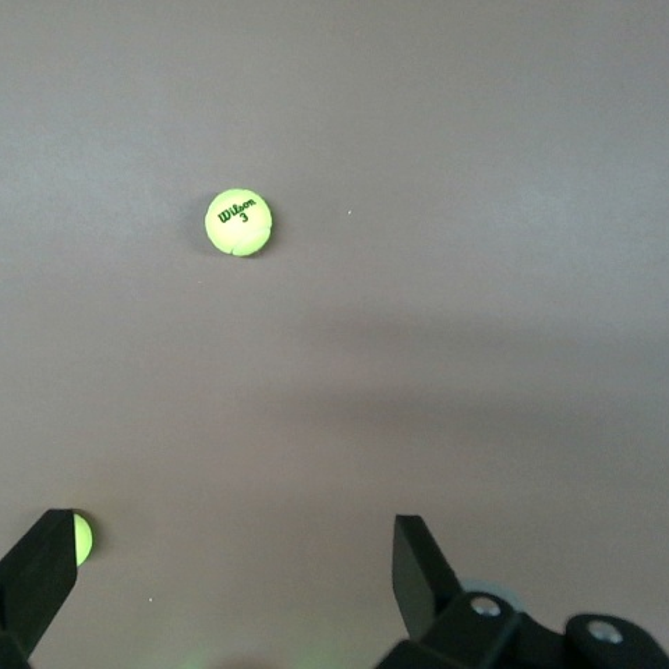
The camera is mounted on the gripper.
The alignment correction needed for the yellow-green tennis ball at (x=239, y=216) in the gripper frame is 0.8 in to the left and 6.0 in up.
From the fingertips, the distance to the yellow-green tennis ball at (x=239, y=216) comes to 16.6 in.
